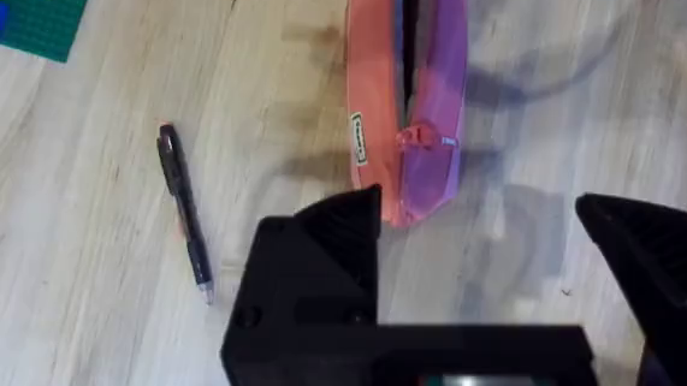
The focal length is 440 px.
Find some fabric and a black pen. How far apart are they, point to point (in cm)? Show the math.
Fabric: pixel (427, 85), depth ≈ 26.6 cm
Black pen: pixel (183, 212), depth ≈ 34.1 cm
Difference in the image plane ≈ 20.0 cm
Depth difference = 34.1 − 26.6 = 7.5 cm
Total distance = √(difference in the image plane² + depth difference²) = √(20.0² + 7.5²) = 21.4 cm
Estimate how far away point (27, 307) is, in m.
0.344
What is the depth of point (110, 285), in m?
0.344
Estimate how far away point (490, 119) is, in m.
0.349
